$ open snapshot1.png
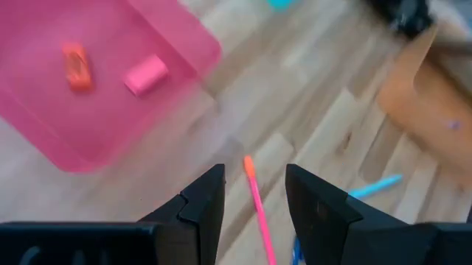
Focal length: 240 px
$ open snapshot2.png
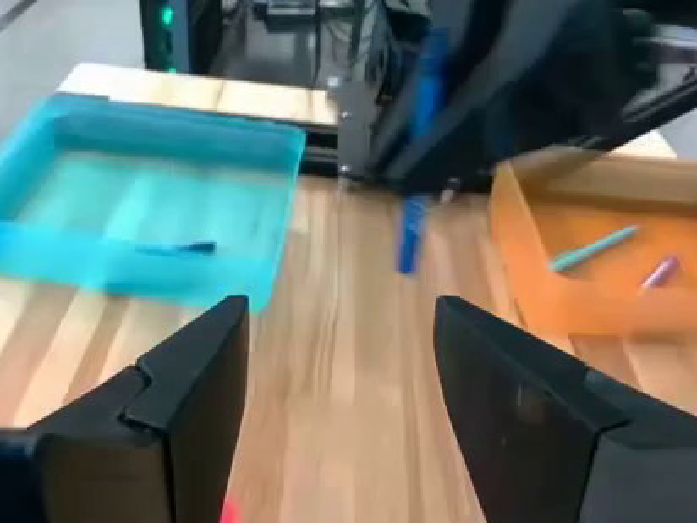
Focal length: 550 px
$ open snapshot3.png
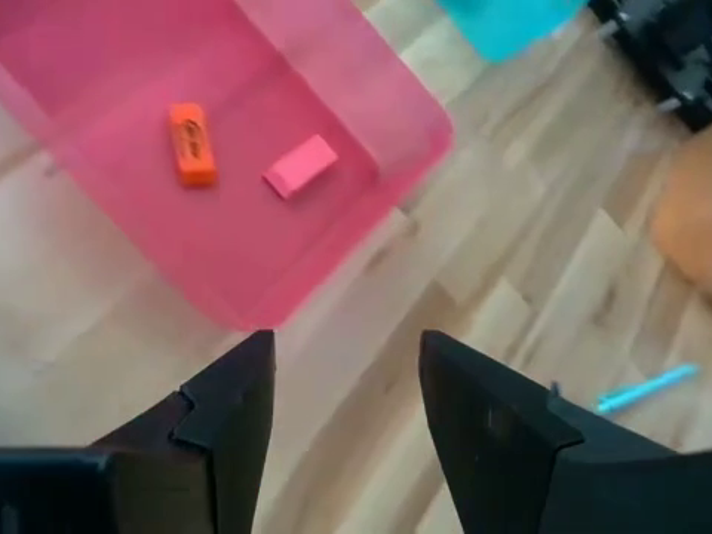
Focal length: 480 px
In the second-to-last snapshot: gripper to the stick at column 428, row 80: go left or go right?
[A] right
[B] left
A
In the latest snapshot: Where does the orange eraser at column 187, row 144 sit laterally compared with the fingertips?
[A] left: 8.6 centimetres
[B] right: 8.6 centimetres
A
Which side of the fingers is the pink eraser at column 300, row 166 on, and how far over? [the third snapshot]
Left: 1.9 centimetres
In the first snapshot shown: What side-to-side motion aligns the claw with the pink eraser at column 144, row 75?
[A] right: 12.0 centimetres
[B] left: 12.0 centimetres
B
